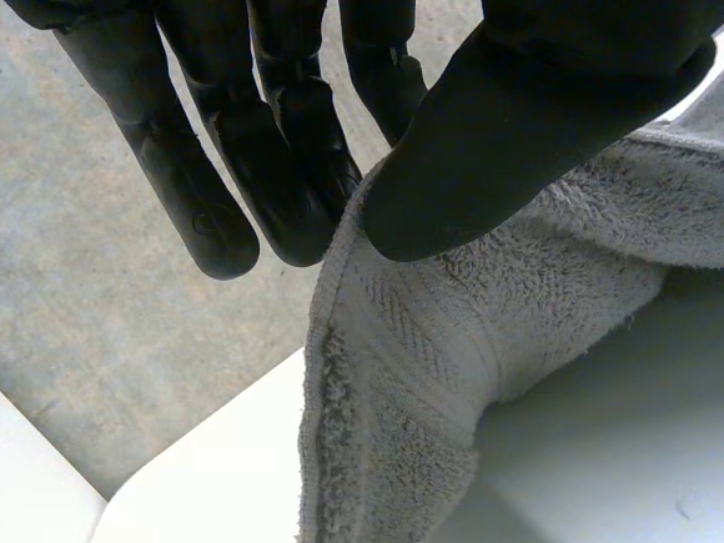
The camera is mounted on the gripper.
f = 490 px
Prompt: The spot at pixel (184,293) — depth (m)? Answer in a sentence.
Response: In this image, the depth of the spot at pixel (184,293) is roughly 0.636 m.

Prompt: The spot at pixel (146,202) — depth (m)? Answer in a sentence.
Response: In this image, the depth of the spot at pixel (146,202) is roughly 0.613 m.

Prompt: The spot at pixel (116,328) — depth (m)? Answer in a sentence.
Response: In this image, the depth of the spot at pixel (116,328) is roughly 0.620 m.

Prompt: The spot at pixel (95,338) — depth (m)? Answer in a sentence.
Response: In this image, the depth of the spot at pixel (95,338) is roughly 0.614 m.

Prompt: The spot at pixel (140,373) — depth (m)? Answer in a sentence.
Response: In this image, the depth of the spot at pixel (140,373) is roughly 0.633 m.

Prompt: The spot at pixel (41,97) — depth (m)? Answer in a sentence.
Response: In this image, the depth of the spot at pixel (41,97) is roughly 0.571 m.

